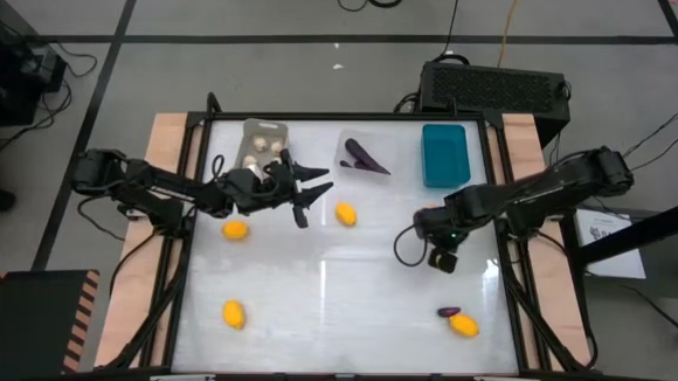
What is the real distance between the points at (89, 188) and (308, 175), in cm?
42.0
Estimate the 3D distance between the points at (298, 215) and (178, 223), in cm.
34.8
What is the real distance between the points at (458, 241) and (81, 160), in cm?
79.1
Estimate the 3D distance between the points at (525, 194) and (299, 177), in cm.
46.2
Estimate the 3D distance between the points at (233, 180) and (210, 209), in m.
0.110
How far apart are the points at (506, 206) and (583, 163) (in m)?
0.150
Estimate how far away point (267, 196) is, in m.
0.796
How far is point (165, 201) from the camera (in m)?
0.894
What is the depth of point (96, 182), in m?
0.679
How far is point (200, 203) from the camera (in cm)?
79.2
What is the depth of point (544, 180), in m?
0.678
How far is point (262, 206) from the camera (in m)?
0.810
